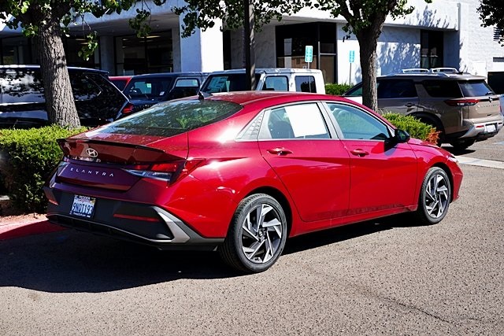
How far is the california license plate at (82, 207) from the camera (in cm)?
512.7
